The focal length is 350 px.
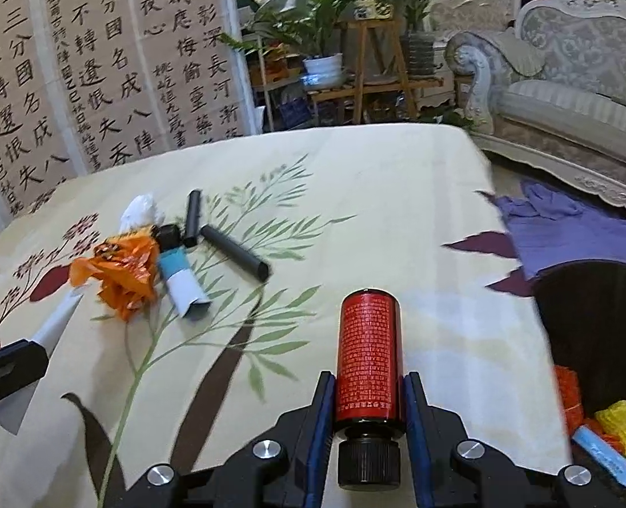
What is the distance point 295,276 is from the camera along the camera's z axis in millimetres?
214

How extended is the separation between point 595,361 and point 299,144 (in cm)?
41.9

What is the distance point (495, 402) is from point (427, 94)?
107.98 inches

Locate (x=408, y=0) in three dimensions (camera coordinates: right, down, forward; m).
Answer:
(0.329, -1.057, 1.129)

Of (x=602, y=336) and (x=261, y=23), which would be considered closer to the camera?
(x=602, y=336)

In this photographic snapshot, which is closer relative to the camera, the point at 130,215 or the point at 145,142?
the point at 130,215

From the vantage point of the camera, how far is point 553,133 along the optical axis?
1.223 metres

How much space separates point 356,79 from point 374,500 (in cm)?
140.4

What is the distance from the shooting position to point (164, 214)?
0.323 meters

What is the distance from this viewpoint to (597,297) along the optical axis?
263 millimetres

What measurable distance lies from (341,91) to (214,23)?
0.561 m

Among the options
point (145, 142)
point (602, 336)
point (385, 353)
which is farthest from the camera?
point (145, 142)

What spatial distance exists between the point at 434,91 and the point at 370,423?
284.7 cm

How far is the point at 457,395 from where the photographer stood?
5.17 inches

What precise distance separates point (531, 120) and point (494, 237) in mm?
1479

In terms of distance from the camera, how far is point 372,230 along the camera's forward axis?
0.776 feet

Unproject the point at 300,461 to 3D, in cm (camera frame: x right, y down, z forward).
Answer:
(-0.4, 4.8, 7.2)

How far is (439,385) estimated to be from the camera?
0.137m

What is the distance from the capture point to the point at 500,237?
207 mm

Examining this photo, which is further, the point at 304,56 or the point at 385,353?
the point at 304,56

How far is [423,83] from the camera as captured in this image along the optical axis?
50.44 inches

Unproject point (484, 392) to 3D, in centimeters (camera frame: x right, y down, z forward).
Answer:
(7.2, 5.8, 12.9)

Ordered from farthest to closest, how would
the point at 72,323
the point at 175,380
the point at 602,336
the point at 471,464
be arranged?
the point at 602,336, the point at 72,323, the point at 175,380, the point at 471,464
